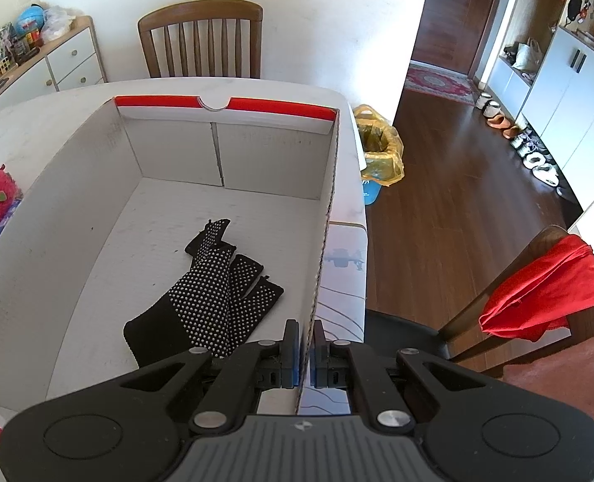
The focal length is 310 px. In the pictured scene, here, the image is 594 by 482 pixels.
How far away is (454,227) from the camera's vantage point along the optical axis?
1.25 m

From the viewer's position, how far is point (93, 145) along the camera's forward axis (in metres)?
0.21

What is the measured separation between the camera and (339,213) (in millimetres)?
298

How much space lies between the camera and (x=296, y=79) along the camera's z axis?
1.10 m

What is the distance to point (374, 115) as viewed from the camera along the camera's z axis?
115.8cm

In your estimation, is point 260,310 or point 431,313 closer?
point 260,310

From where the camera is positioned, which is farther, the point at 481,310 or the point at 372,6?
the point at 372,6

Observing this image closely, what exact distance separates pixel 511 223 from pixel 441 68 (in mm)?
1820

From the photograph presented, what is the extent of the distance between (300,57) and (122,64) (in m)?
0.76

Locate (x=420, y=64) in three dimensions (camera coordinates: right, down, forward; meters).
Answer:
(1.080, -1.588, 2.296)

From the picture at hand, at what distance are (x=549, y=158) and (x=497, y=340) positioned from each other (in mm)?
1836

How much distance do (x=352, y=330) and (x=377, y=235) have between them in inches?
39.89

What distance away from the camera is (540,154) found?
150.9 centimetres

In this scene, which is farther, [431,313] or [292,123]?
[431,313]

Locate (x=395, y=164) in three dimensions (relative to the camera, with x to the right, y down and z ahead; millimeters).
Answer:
(356, -280, 1068)

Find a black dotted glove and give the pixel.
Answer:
(210, 295)

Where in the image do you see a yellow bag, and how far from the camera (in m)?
(379, 149), 1.168 m

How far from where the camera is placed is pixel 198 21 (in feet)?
2.77

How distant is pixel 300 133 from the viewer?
0.24 meters
